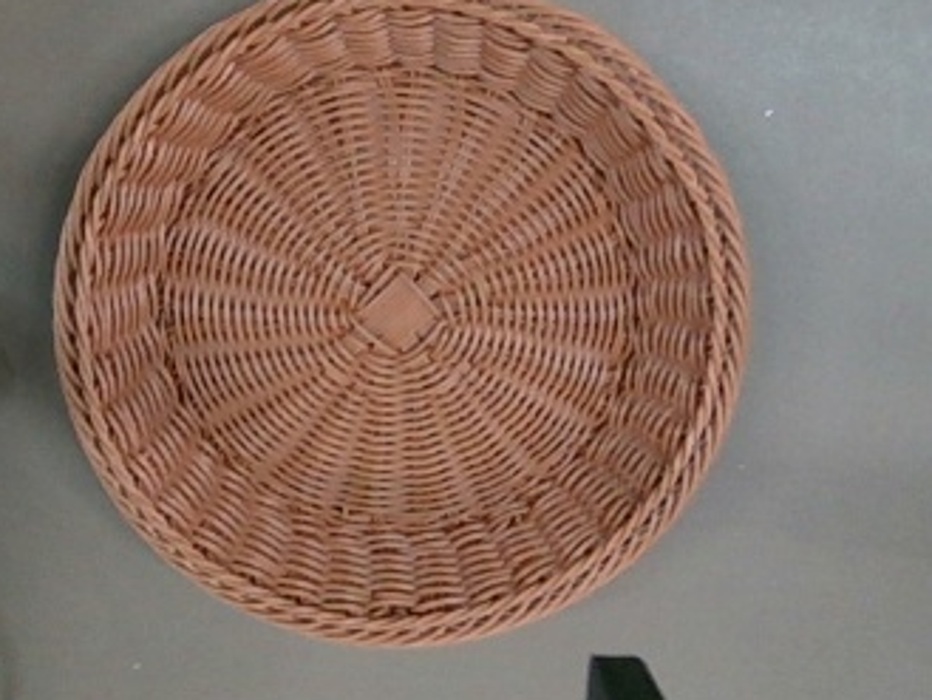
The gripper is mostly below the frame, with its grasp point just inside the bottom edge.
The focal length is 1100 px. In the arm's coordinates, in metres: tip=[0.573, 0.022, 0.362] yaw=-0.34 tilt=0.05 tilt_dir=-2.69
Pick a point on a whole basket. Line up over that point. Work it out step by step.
Whole basket: at (406, 264)
Spot straight below the gripper: (347, 284)
Error right in the picture ≈ 0.028 m
Error up in the picture ≈ 0.009 m
Picture right, in the arm's axes = (cos(yaw), sin(yaw)) = (cos(-0.34), sin(-0.34)) = (0.943, -0.333)
Picture up, in the arm's axes = (-sin(yaw), cos(yaw)) = (0.333, 0.943)
Move = error right × picture right + error up × picture up = 0.028 × (0.943, -0.333) + 0.009 × (0.333, 0.943) = (0.029, -0.001) m
Goal = tip + move = (0.573, 0.022) + (0.029, -0.001) = (0.602, 0.021) m
Distance to move = √(0.029² + (-0.001)²) = 0.029 m
Already lined up (within 0.02 m)? 0.029 ≥ 0.02, so no
